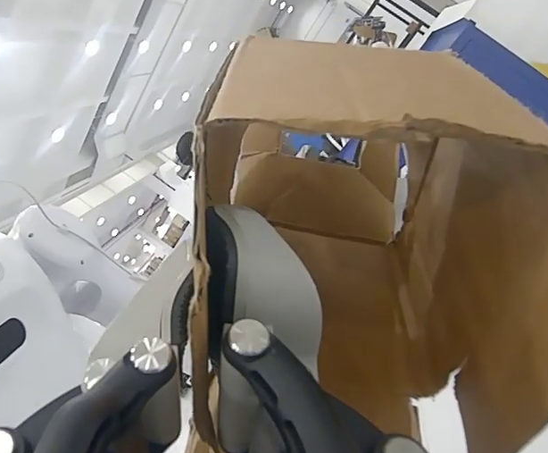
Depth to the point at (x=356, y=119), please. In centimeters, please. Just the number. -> 9.1
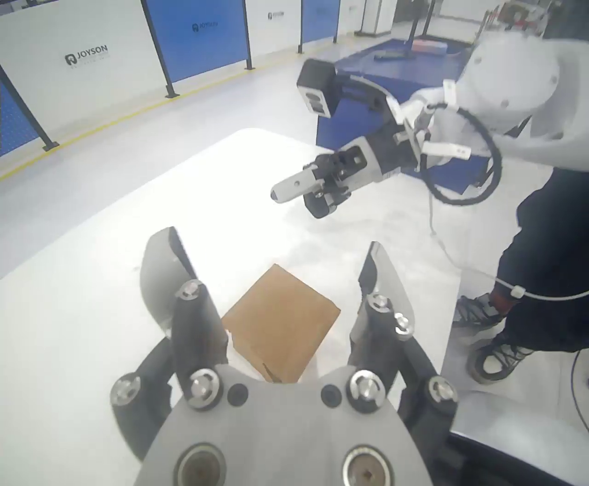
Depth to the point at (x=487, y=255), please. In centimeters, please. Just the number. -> 117.7
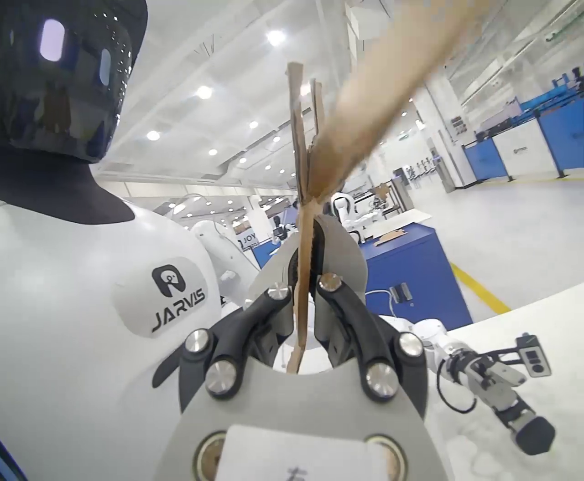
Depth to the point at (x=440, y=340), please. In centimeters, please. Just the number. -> 44.2
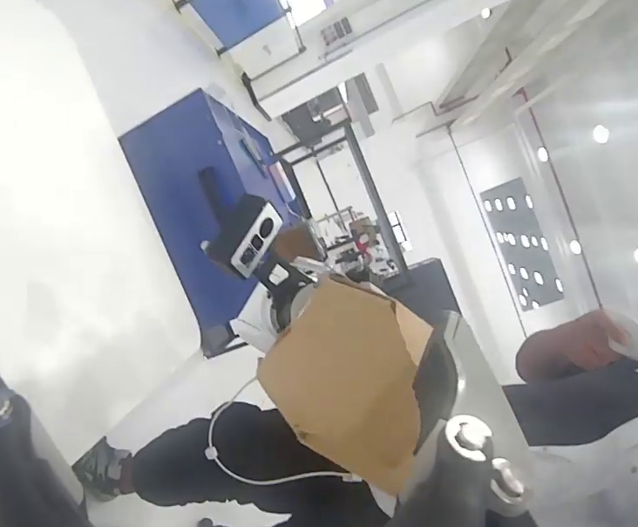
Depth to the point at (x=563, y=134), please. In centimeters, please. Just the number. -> 665.5
